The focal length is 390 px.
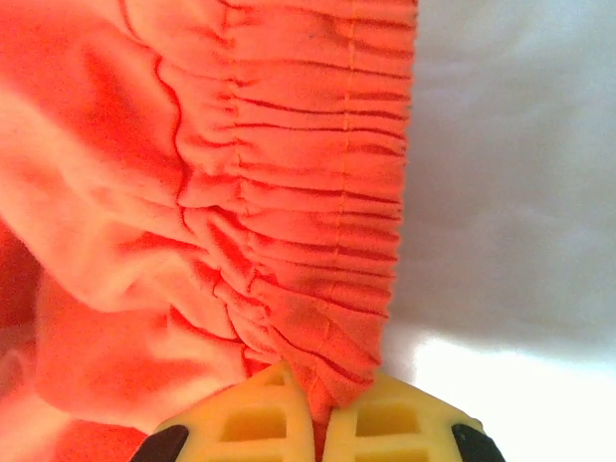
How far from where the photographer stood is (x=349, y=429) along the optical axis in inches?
2.45

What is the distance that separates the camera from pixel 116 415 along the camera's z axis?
0.126 meters

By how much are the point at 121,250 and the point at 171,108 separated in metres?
0.046

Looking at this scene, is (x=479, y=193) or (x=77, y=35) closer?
(x=479, y=193)

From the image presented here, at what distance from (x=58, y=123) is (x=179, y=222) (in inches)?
1.92

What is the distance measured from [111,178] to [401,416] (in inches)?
3.79

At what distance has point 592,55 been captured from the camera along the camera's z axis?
81 millimetres

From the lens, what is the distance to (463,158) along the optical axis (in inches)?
3.76

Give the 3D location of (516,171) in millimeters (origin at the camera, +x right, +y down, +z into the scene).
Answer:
(49, -14, 91)

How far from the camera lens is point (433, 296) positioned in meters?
0.105

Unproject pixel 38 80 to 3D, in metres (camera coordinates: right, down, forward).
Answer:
(-0.082, -0.046, 0.118)

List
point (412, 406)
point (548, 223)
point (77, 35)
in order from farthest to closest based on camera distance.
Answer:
1. point (77, 35)
2. point (548, 223)
3. point (412, 406)

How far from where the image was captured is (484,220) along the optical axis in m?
0.096

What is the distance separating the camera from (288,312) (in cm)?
8.2

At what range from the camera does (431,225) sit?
0.334 ft

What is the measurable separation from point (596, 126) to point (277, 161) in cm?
6.9

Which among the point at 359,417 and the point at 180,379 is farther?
the point at 180,379

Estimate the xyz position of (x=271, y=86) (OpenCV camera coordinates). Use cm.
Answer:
(-0.8, -3.2, 8.8)

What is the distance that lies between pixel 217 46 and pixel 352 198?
0.053 meters

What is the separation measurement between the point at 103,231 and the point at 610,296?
0.137m

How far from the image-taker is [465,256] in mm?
100

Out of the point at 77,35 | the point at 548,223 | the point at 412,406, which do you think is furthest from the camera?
the point at 77,35
